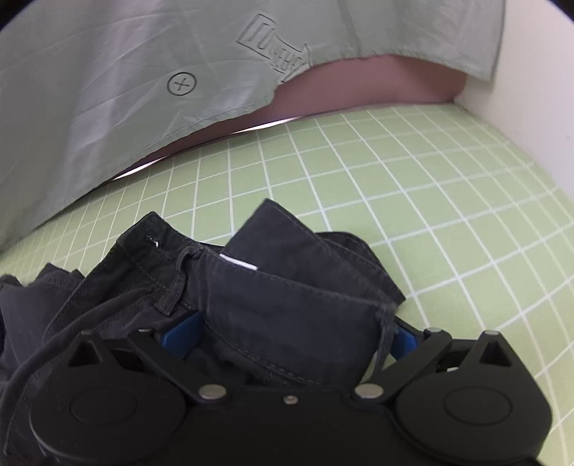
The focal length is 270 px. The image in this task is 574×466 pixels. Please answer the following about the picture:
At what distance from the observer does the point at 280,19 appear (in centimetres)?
19.5

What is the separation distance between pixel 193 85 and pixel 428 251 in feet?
0.855

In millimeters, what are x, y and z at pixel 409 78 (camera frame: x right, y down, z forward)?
(169, -247, 301)

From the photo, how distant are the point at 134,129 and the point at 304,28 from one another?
0.223 metres

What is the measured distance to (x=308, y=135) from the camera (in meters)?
0.294

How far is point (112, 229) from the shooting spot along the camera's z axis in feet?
0.833

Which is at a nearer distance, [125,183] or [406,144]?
[406,144]

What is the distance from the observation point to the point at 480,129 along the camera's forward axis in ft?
0.893

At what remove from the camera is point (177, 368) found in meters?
0.063

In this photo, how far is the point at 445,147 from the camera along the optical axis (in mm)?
253

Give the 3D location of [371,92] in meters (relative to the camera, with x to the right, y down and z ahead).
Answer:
(0.111, -0.219, 0.315)

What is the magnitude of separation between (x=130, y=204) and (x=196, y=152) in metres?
0.108

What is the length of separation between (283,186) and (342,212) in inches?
2.49

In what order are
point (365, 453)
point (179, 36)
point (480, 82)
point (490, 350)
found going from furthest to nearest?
point (480, 82)
point (179, 36)
point (490, 350)
point (365, 453)

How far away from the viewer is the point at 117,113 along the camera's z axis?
21.2 centimetres

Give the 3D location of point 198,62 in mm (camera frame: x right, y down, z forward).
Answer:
(-90, -178, 197)

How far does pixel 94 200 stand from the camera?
0.304m

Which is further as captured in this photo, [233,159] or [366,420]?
[233,159]

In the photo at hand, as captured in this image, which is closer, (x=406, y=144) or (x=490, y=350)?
(x=490, y=350)

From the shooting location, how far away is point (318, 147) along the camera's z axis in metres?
0.278

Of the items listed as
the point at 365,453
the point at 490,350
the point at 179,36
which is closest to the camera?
the point at 365,453

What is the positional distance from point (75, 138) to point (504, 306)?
0.449 metres

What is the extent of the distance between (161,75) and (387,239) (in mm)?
256
